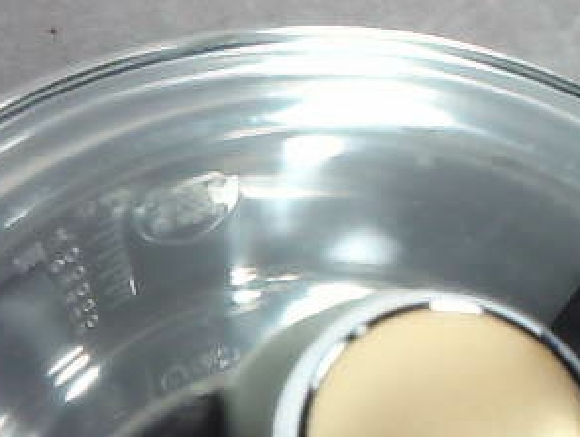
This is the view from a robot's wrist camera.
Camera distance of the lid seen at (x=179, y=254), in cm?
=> 21.8 centimeters.
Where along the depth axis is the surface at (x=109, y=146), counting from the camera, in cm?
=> 20.9 centimeters.
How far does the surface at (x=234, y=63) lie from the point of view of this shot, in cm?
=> 21.8 centimeters.
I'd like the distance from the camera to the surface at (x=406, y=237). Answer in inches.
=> 8.8 inches.
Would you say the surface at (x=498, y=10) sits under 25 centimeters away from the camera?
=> No.
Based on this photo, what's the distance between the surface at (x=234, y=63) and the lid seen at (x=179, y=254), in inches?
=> 1.9 inches.
